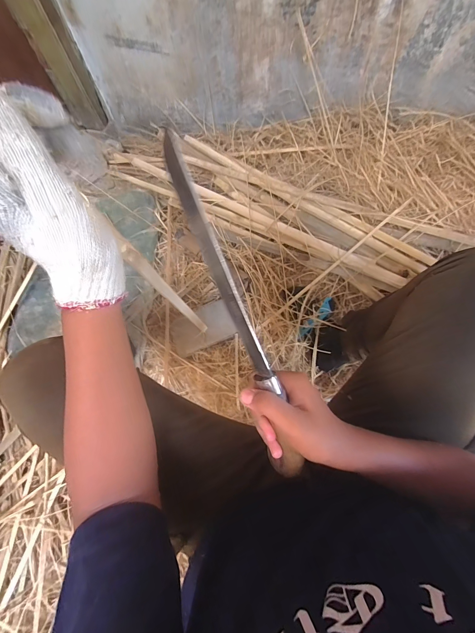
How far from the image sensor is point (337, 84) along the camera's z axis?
71.6 cm

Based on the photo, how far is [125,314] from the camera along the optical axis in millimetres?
799

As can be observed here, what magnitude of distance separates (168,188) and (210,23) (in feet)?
1.30

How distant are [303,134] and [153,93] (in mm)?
490

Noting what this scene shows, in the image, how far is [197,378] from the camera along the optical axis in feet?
2.54

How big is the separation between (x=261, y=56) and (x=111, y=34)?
1.354 ft

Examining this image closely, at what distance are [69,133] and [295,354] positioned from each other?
0.60 metres

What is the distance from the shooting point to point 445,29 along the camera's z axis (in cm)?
55.8

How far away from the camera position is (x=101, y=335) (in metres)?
0.25

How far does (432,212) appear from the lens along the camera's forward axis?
667 millimetres

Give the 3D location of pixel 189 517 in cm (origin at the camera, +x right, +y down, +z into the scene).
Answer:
(-6.1, 25.8, 36.2)

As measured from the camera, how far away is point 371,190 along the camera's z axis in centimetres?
72.6

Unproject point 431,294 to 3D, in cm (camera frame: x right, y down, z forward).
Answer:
(25.7, -2.8, 37.5)

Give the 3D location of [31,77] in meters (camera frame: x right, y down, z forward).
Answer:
(-0.594, -0.689, 0.817)

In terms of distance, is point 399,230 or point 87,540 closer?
point 87,540

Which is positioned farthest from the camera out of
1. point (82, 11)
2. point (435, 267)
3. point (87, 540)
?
point (82, 11)

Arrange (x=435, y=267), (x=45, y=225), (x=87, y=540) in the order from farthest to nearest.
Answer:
(x=435, y=267)
(x=87, y=540)
(x=45, y=225)

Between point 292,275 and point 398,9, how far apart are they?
1.867 ft

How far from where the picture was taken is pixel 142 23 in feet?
2.33

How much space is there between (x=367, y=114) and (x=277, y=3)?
305mm

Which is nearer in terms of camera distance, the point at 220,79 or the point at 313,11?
the point at 313,11

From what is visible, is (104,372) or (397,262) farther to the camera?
(397,262)

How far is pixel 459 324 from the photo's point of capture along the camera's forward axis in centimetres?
35.9
